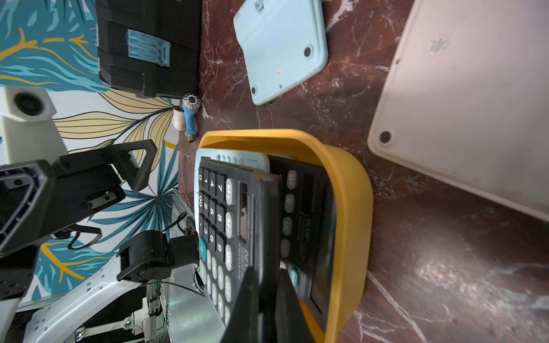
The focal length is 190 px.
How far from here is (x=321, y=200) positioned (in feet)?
0.522

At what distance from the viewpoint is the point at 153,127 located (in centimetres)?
63.3

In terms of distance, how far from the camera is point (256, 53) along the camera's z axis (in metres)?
0.240

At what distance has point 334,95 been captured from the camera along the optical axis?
18.1 cm

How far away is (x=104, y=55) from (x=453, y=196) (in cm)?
52.8

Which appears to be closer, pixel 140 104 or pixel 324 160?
pixel 324 160

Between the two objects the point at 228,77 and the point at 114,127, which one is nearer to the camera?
the point at 228,77

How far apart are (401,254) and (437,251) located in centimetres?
2.2

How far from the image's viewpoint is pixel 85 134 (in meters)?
0.537

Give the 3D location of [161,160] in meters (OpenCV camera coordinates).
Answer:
(-0.374, -0.027, 0.668)

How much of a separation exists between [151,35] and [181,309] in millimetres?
727

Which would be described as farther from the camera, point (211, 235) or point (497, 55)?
point (211, 235)

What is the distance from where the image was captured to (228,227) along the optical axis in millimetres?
133

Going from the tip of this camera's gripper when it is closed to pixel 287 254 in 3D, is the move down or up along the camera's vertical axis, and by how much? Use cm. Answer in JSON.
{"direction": "down", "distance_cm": 2.7}

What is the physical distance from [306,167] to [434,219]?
0.302ft

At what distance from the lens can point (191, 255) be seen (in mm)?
433

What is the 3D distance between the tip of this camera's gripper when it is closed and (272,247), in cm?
2.6

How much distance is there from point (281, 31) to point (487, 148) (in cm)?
19.2

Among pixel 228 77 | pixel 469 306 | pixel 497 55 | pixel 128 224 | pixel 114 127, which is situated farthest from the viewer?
pixel 128 224

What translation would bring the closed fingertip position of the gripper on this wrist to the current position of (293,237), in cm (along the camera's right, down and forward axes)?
(2.2, 1.0, 8.6)

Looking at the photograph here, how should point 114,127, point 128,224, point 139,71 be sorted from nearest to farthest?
1. point 139,71
2. point 114,127
3. point 128,224

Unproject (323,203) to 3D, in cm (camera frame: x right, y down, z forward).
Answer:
(4.4, 2.6, 15.8)

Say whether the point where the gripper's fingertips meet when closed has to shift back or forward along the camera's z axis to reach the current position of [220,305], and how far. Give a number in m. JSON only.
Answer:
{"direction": "forward", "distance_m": 0.055}

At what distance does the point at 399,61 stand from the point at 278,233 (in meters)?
0.129

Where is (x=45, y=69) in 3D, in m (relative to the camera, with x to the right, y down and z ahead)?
(-0.549, -0.226, 0.469)

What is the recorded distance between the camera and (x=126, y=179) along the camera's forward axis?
0.255 metres

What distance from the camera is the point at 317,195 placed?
0.161m
